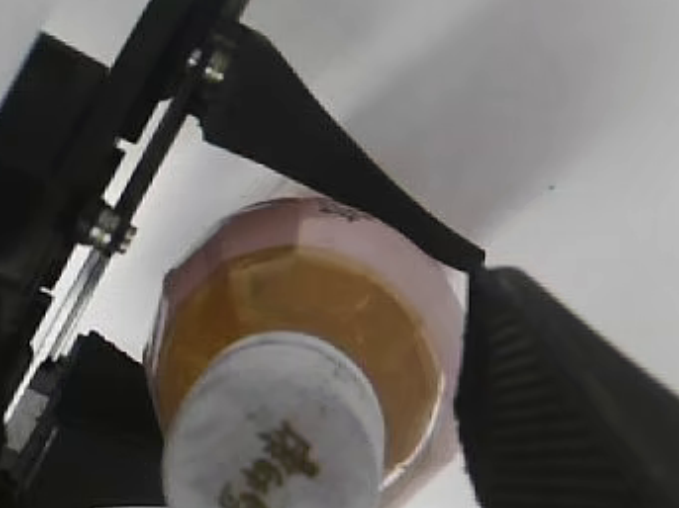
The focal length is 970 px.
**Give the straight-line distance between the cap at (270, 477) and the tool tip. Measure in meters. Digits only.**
0.020

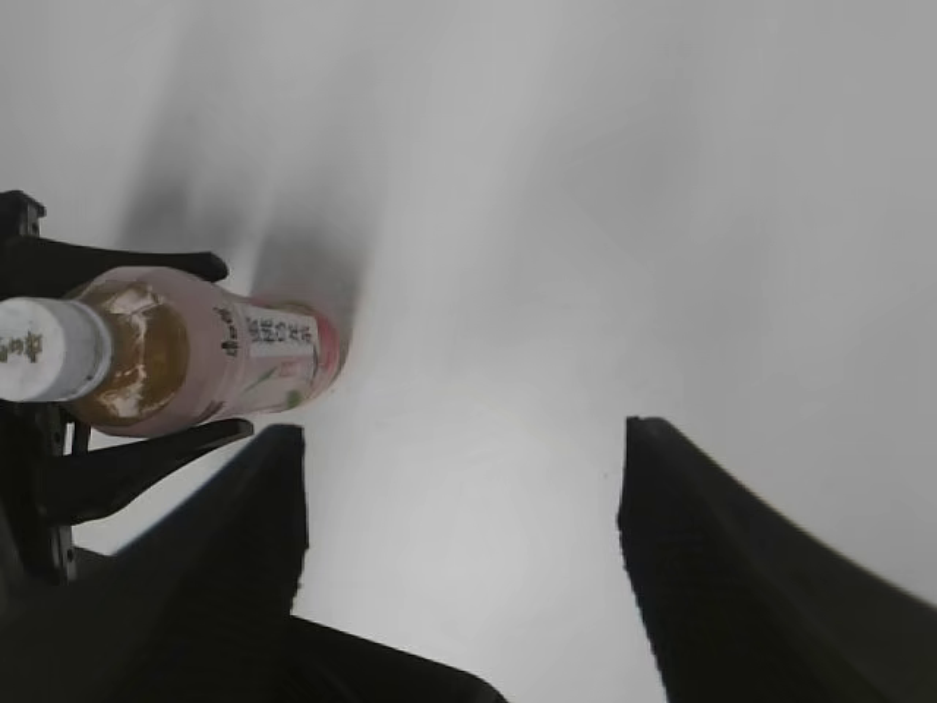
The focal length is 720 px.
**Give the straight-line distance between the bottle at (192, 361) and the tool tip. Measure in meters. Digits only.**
0.155

